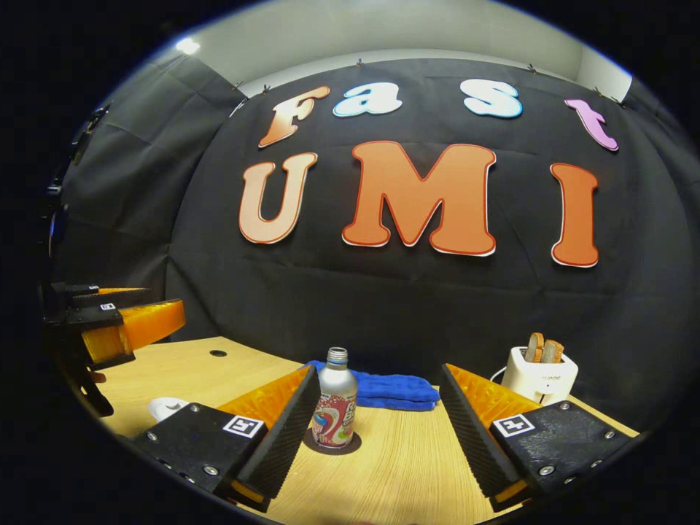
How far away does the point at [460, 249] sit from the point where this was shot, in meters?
About 0.457 meters

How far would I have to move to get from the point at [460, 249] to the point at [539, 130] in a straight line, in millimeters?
About 487 millimeters

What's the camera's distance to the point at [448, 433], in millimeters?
About 284 millimeters

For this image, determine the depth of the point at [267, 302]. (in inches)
About 25.0 inches

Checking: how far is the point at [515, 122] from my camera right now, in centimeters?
About 41.0 centimeters

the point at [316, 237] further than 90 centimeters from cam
No

